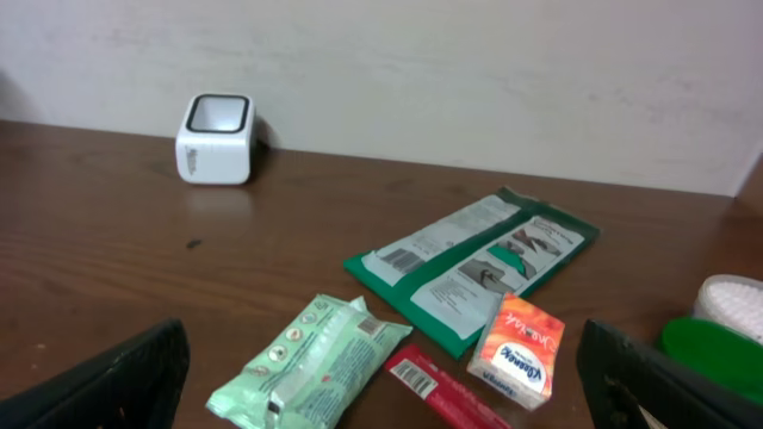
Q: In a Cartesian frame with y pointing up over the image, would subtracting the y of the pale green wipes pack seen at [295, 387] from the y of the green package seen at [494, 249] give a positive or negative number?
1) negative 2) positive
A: 2)
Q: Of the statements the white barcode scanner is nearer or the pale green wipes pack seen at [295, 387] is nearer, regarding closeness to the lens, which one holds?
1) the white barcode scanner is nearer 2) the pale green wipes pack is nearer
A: 2)
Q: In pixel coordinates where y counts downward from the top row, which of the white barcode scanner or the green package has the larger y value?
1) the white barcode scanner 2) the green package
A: 2)
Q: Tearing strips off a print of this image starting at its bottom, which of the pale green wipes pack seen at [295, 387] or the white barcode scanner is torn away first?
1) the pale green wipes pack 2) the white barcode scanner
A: 1)
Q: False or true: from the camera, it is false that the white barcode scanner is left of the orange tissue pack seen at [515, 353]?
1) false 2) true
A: 1)
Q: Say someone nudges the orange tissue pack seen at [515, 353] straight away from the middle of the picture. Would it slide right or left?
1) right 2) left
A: 1)
